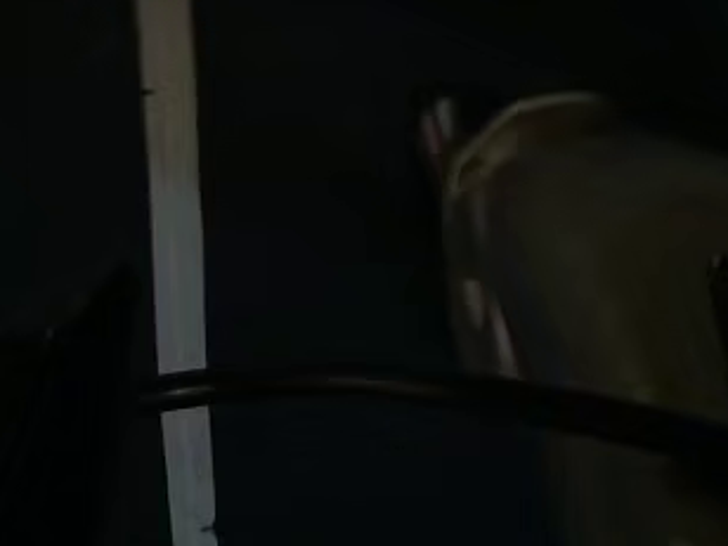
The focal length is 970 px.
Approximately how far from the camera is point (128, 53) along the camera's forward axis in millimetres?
596

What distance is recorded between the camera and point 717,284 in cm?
11.2

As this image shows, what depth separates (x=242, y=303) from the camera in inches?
25.24

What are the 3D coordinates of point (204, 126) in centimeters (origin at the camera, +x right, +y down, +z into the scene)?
(-10.3, -9.5, 60.9)

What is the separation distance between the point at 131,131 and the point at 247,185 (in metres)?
0.082

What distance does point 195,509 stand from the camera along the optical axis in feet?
2.230

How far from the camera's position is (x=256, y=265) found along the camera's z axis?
634 mm

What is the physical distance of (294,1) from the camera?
0.588 meters

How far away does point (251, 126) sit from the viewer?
0.609 metres

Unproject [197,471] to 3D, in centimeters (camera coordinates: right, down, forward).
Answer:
(-11.5, 13.5, 67.1)

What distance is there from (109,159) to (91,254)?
6.3 centimetres

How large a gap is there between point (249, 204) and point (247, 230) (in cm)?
1.7

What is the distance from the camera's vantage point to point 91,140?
0.612 m

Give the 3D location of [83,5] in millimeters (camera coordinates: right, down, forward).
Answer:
(-177, -169, 588)

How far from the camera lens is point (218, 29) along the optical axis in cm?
59.2
